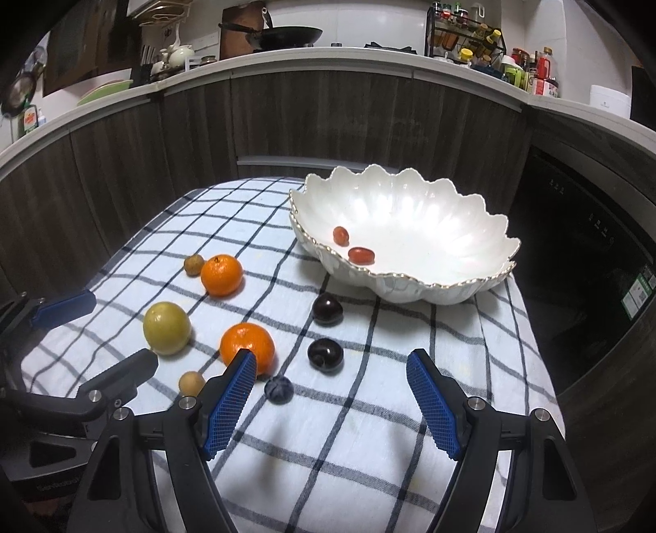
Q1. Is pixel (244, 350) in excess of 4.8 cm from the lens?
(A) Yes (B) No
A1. A

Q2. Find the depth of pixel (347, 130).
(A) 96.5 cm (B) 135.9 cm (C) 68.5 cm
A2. C

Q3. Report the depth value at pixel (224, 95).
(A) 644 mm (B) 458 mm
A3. A

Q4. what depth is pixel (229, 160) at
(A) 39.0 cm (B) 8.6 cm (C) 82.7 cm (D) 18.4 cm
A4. C

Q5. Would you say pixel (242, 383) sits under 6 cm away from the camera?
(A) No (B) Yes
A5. A

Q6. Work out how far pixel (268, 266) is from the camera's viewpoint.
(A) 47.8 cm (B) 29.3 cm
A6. B

